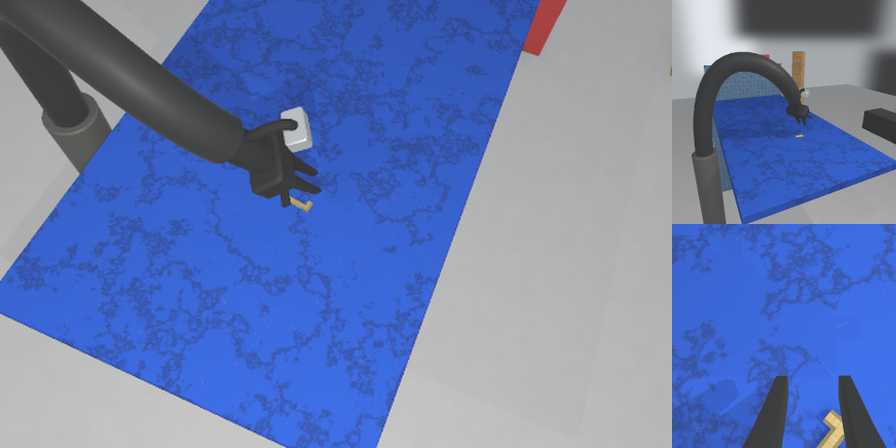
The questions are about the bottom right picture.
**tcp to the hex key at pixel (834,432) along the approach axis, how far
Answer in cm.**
2.4 cm.

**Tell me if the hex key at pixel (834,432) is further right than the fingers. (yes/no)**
Yes.

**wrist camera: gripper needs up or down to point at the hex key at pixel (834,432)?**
Down.

